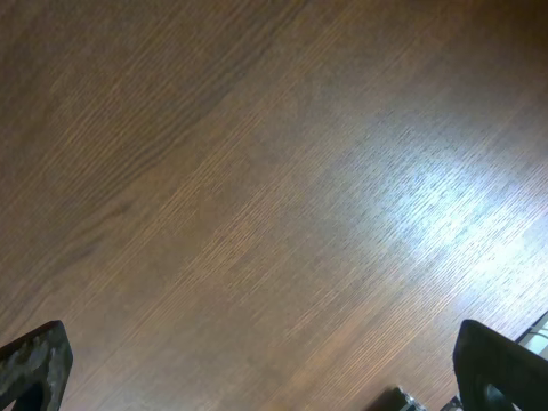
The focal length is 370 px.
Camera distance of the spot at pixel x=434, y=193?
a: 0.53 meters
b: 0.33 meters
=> b: 0.33 meters
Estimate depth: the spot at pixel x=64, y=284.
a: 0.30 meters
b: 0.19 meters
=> a: 0.30 meters
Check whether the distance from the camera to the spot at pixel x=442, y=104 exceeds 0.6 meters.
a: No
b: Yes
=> a: No
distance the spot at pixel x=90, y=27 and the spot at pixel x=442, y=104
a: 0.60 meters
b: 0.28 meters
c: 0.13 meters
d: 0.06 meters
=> b: 0.28 meters
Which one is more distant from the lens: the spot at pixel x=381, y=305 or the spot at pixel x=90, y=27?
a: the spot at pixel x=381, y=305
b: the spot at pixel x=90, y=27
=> a: the spot at pixel x=381, y=305
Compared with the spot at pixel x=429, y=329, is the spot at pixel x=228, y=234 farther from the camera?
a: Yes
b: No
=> b: No
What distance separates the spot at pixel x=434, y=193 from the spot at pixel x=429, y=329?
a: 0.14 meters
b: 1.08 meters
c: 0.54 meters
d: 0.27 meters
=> a: 0.14 meters
